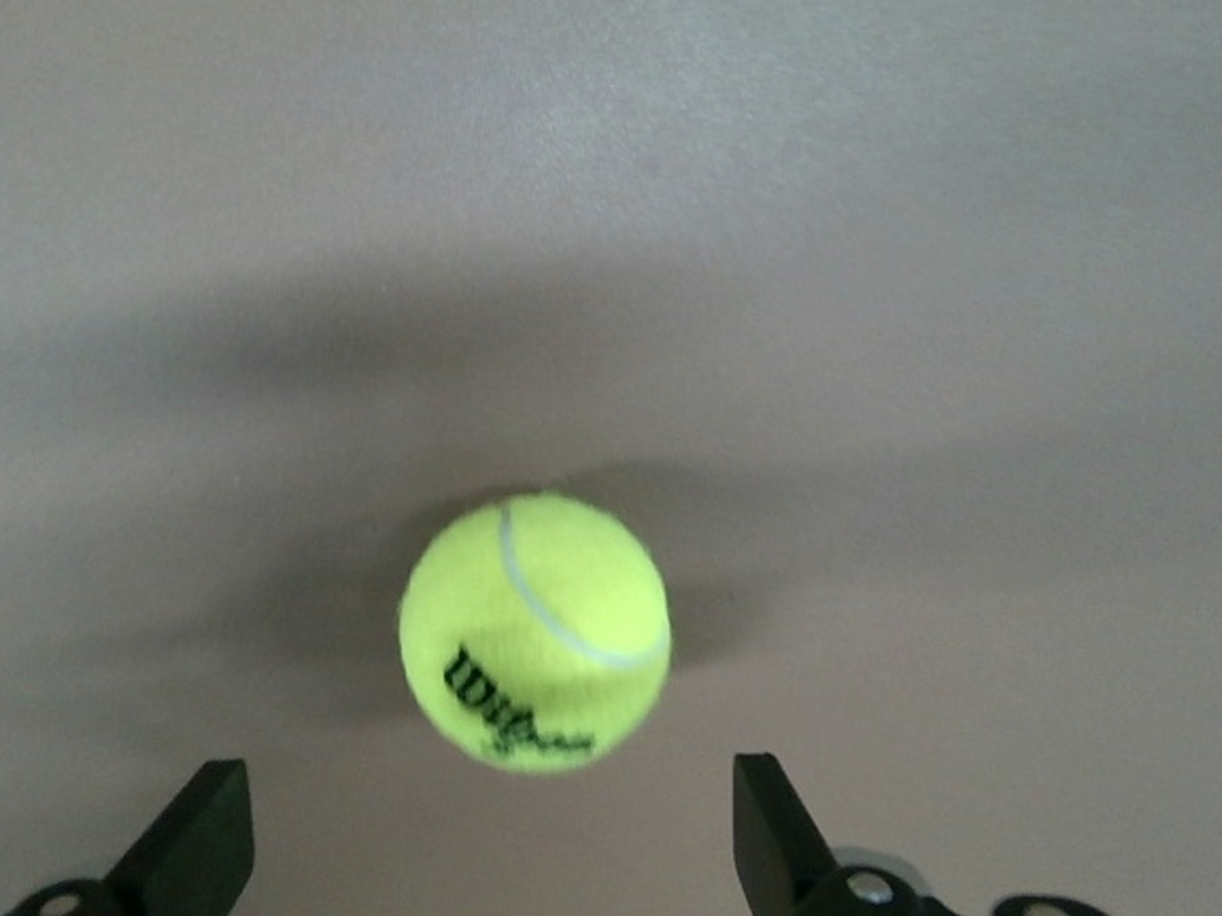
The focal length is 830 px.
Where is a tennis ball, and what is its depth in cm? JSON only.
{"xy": [534, 615], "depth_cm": 18.7}
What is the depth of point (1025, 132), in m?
0.20
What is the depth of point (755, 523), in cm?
23.5
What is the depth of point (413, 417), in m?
0.23
